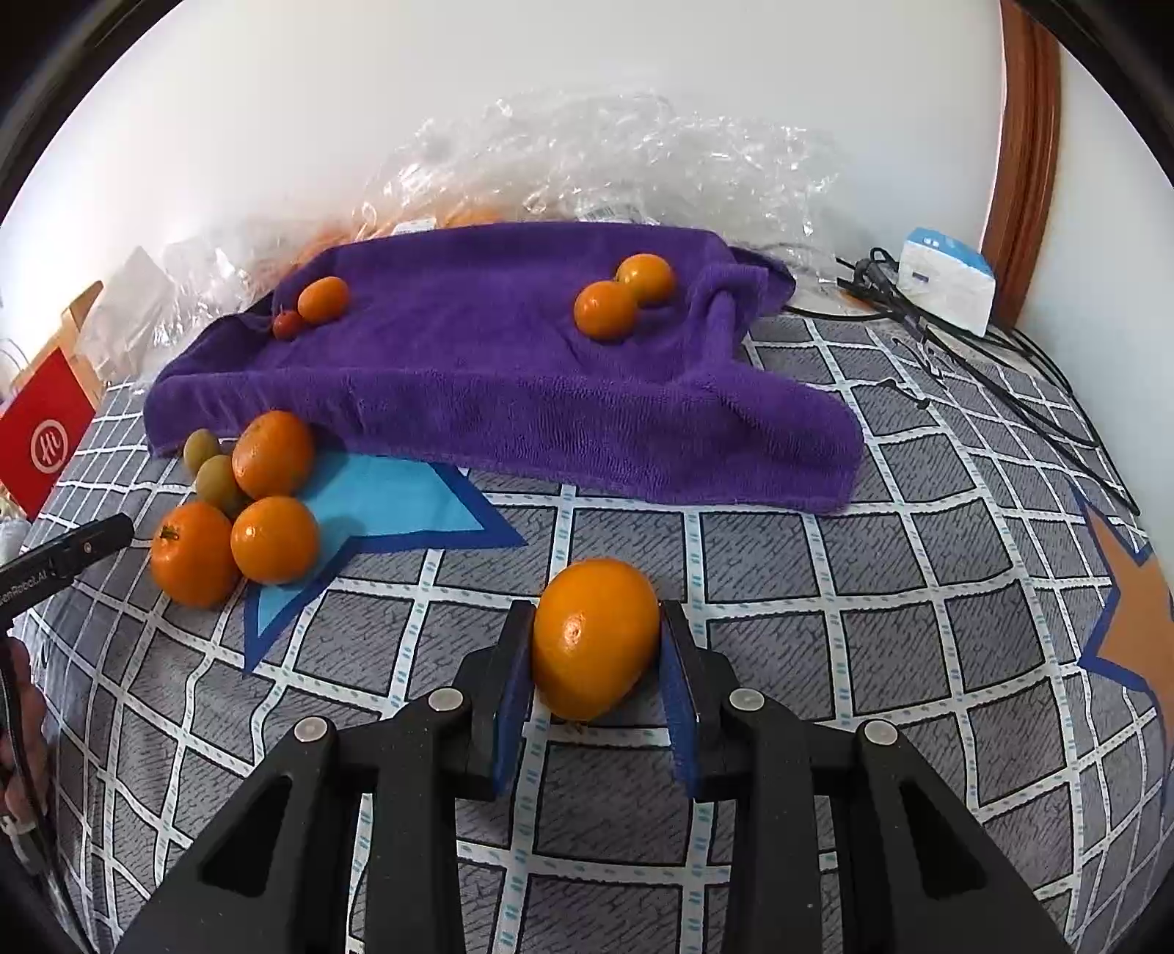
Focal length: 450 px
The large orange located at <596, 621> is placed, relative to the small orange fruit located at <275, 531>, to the right in this shot.
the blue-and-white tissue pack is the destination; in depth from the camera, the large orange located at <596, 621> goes farther
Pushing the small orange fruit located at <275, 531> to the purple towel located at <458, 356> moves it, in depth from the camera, farther
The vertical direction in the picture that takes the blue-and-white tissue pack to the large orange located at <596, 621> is down.
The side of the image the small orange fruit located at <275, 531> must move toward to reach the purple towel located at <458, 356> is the right.
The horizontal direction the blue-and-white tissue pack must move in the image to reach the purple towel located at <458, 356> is left.
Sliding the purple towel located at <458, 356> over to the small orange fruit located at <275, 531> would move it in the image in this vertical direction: down.
